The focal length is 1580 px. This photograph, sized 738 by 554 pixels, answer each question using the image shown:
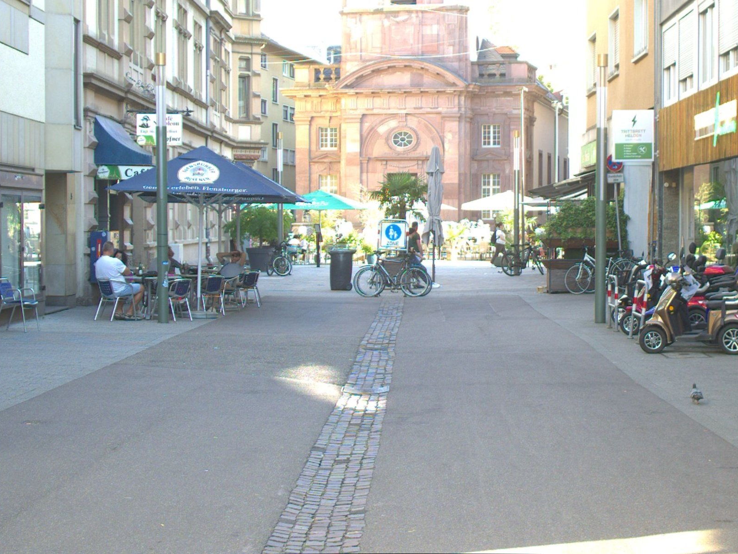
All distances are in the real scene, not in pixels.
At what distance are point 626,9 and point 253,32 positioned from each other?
69.4 ft

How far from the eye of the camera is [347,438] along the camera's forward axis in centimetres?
1271

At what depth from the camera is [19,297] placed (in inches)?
937

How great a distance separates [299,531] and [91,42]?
21.7 metres

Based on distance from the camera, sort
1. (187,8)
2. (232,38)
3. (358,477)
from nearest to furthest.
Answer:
(358,477), (187,8), (232,38)

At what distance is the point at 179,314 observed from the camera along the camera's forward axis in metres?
26.5

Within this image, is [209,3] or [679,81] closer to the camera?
[679,81]

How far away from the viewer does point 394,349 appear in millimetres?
21357

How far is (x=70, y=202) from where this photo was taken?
3001 cm

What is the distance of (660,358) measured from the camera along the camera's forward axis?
19546mm

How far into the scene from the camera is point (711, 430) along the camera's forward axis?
1273 centimetres

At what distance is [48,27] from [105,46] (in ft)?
15.4

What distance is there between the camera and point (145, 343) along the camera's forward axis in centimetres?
2168

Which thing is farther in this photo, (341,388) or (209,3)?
(209,3)

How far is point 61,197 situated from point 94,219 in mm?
1467

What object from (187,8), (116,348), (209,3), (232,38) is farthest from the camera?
(232,38)

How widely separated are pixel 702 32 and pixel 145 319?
435 inches

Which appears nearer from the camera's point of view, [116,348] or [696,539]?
[696,539]

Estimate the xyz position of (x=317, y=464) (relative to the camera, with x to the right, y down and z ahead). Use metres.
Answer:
(-0.36, 1.30, 11.11)

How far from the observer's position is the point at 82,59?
28.4m

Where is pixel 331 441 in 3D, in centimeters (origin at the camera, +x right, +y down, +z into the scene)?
(-30, 127, 1235)

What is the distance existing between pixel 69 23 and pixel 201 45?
56.8 feet

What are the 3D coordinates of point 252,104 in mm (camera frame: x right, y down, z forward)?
(-4245, -6224, 57413)
